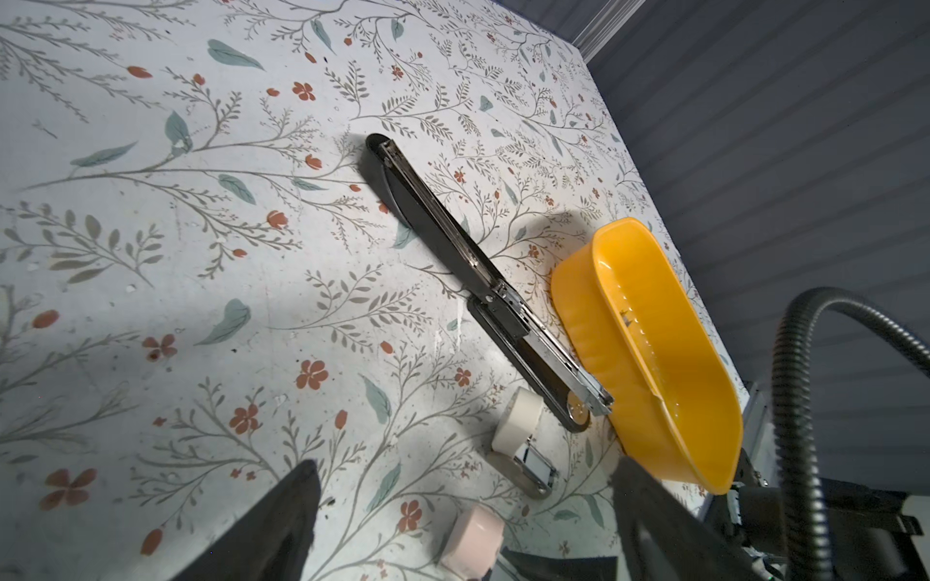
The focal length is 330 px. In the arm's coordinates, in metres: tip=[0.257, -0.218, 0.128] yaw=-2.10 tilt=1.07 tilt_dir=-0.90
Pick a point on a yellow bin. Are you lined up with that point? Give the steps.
Yellow bin: at (683, 374)
Spot straight below the gripper: (345, 478)
Error right in the picture ≈ 0.376 m
Error up in the picture ≈ 0.100 m
Picture right, in the arm's axes = (cos(yaw), sin(yaw)) = (cos(-2.10), sin(-2.10)) = (-0.505, -0.863)
Picture up, in the arm's axes = (-sin(yaw), cos(yaw)) = (0.863, -0.505)
Move = error right · picture right + error up · picture up = 0.376 · (-0.505, -0.863) + 0.100 · (0.863, -0.505) = (-0.104, -0.375) m
Target = tip + move = (0.257, -0.218) + (-0.104, -0.375) = (0.153, -0.593) m
Length of the move = √((-0.104)² + (-0.375)²) = 0.389 m
Lined up (within 0.02 m)? 0.389 ≥ 0.02, so no
